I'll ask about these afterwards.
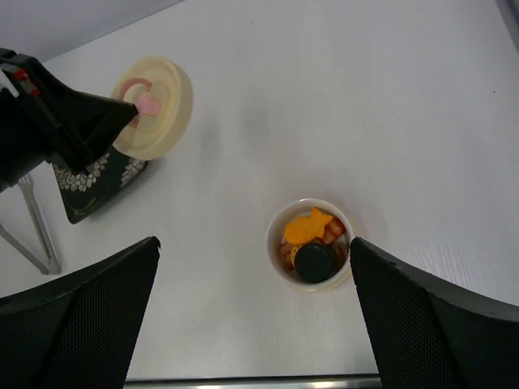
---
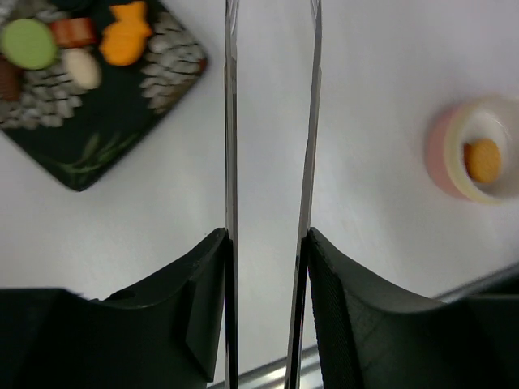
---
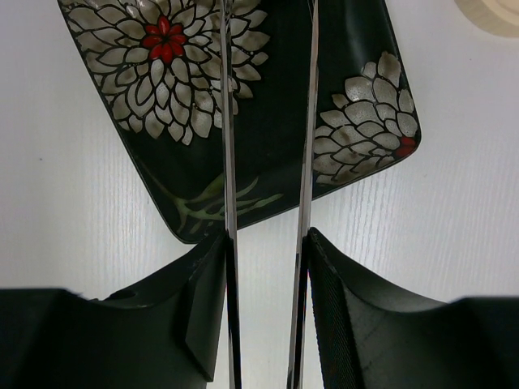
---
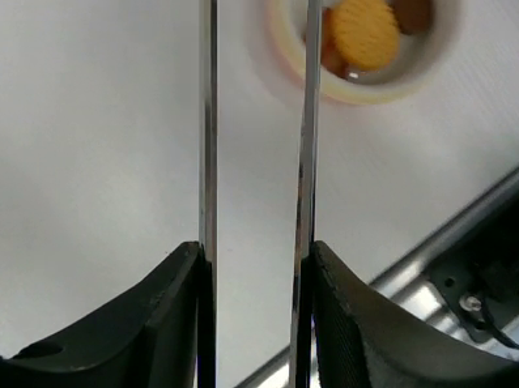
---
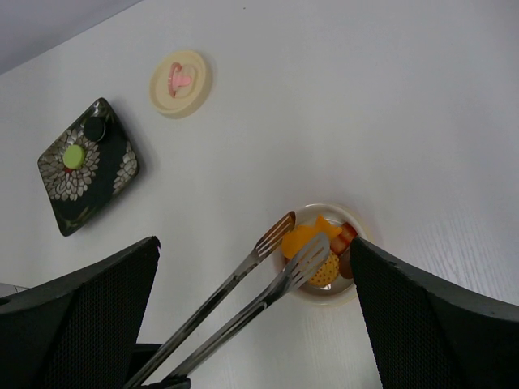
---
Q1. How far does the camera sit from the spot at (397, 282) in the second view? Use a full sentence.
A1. In camera coordinates, the spot at (397, 282) in the second view has a depth of 37.5 cm.

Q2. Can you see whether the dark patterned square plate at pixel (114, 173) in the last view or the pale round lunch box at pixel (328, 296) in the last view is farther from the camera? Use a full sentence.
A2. Between the pale round lunch box at pixel (328, 296) in the last view and the dark patterned square plate at pixel (114, 173) in the last view, the one that lies farther from the camera is the dark patterned square plate.

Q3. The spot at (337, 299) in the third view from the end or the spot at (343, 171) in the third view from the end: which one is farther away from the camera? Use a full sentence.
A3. Of the spot at (337, 299) in the third view from the end and the spot at (343, 171) in the third view from the end, the one sitting further away is the spot at (343, 171) in the third view from the end.

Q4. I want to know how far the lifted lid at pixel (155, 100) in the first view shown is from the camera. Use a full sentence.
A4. The depth of the lifted lid at pixel (155, 100) in the first view shown is 33.8 cm.

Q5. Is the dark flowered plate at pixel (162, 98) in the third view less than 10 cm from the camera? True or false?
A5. false

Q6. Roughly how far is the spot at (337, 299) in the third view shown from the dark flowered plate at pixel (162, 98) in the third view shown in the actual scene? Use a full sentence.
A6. A string stretched from the spot at (337, 299) in the third view shown to the dark flowered plate at pixel (162, 98) in the third view shown would measure 19.3 cm.

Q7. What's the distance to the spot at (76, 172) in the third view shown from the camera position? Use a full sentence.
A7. The camera sees the spot at (76, 172) in the third view shown at a depth of 24.3 cm.

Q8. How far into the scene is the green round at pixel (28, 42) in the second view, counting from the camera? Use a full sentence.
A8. The green round at pixel (28, 42) in the second view appears at a camera distance of 29.3 cm.

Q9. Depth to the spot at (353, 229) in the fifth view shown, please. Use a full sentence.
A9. The spot at (353, 229) in the fifth view shown appears at a camera distance of 35.5 cm.

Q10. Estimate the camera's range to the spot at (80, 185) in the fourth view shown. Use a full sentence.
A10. The spot at (80, 185) in the fourth view shown has a depth from the camera of 32.0 cm.

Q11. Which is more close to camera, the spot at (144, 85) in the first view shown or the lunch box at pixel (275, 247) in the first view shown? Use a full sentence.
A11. Between the spot at (144, 85) in the first view shown and the lunch box at pixel (275, 247) in the first view shown, the one more in the foreground is the spot at (144, 85) in the first view shown.

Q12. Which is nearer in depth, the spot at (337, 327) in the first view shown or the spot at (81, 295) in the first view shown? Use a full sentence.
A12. When the spot at (337, 327) in the first view shown and the spot at (81, 295) in the first view shown are compared by distance to the camera, the closer is the spot at (81, 295) in the first view shown.

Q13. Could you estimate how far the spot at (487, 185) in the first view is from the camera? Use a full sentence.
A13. The photo places the spot at (487, 185) in the first view at a depth of 37.6 cm.

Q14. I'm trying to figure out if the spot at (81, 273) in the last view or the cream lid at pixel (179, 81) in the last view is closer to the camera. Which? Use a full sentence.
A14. Of the cream lid at pixel (179, 81) in the last view and the spot at (81, 273) in the last view, the one nearer the lens is the spot at (81, 273) in the last view.

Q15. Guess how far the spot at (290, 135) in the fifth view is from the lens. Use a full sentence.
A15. The distance from the camera to the spot at (290, 135) in the fifth view is 44.3 cm.

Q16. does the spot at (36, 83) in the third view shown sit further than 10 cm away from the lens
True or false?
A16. true

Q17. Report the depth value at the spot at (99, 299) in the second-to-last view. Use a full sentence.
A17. Looking through the camera, the spot at (99, 299) in the second-to-last view is about 32.8 cm away.

